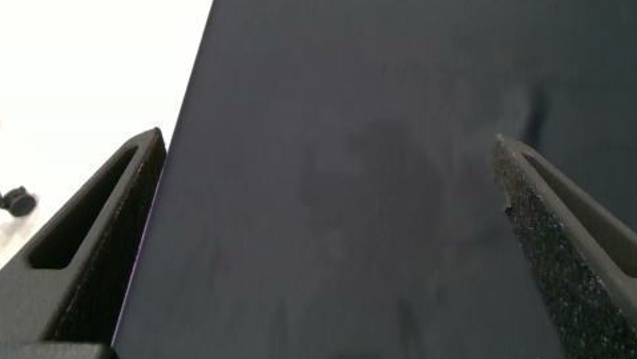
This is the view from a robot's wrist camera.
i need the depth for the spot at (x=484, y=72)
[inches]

17.3 in.

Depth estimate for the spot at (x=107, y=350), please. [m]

0.066 m.

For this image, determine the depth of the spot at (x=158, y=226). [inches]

16.5 in.

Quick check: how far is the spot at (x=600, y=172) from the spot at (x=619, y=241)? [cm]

35.2 cm.

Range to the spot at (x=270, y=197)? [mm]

419 mm.

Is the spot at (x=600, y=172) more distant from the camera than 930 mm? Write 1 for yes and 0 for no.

0

